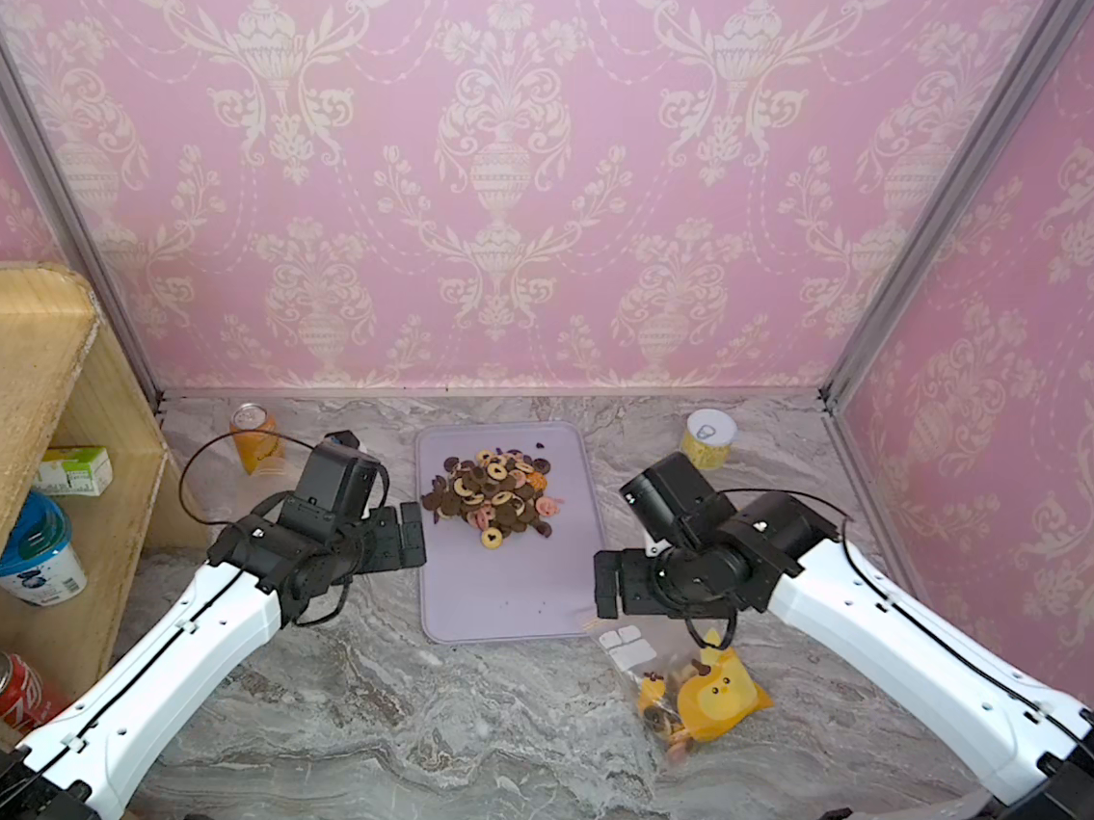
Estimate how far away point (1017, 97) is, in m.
0.84
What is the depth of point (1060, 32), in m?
0.79
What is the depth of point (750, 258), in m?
1.06
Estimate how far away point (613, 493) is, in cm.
109.9
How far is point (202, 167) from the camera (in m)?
0.95
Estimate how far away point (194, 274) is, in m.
1.08
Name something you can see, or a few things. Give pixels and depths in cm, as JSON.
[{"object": "green white carton box", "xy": [81, 471], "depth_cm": 79.4}, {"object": "blue lid white tub", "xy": [38, 567], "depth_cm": 68.4}]
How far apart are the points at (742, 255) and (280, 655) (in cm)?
86.6
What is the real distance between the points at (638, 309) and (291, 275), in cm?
54.1
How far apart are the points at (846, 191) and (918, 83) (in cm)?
14.3
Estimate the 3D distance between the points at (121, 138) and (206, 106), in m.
0.13
